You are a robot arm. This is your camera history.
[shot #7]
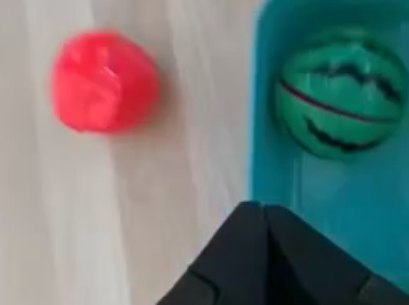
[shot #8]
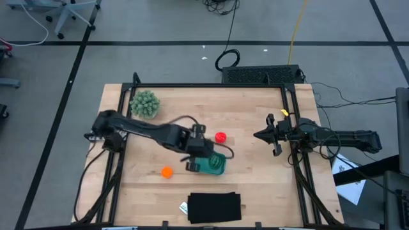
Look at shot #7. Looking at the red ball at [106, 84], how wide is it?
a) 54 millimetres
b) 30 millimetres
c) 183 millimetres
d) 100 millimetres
a)
